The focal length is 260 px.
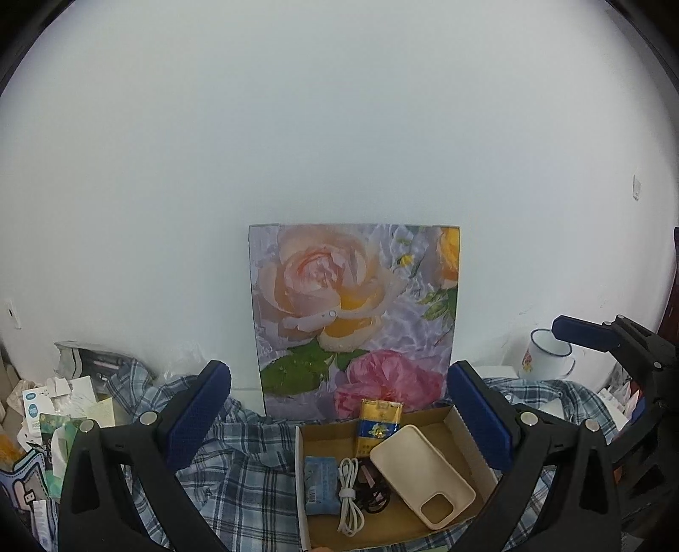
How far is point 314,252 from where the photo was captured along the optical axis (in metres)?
0.34

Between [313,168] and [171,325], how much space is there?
13.06 inches

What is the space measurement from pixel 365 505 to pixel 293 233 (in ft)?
1.17

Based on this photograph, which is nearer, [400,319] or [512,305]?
[400,319]

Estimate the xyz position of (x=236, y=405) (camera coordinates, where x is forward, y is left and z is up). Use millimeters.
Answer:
(365, 167, -191)

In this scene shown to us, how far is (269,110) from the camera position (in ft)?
0.91

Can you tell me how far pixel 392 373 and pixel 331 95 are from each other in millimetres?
406

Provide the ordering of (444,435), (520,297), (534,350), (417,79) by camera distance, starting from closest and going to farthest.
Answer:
(417,79) < (444,435) < (534,350) < (520,297)

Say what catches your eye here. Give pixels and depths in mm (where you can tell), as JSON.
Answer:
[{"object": "rose-print board", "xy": [357, 314], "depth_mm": 353}, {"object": "cream phone case", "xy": [422, 471], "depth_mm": 252}, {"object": "white cable", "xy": [349, 492]}, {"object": "enamel mug", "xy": [547, 354], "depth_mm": 368}, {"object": "yellow pack", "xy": [378, 424], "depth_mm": 307}, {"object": "shallow cardboard box", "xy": [461, 430]}]

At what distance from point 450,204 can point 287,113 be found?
0.27m

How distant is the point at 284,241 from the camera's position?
331 mm

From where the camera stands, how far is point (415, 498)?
0.23 meters

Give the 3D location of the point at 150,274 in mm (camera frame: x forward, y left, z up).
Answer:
(329, 296, 19)

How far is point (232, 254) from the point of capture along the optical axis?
1.119 feet

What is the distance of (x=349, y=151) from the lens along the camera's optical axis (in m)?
0.32

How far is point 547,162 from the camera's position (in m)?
0.35

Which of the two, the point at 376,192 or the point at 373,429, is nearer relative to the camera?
the point at 373,429

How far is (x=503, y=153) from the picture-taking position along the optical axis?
33.8 cm
